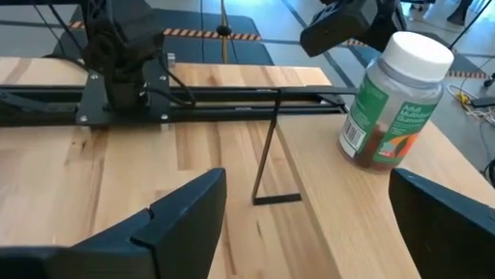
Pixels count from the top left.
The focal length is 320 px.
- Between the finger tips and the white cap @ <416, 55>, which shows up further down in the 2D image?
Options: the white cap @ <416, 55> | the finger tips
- the finger tips
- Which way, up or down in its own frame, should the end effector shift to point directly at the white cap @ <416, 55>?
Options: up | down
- up
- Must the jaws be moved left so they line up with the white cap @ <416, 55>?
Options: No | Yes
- No
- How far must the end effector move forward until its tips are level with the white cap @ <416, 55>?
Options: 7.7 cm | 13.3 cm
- 13.3 cm
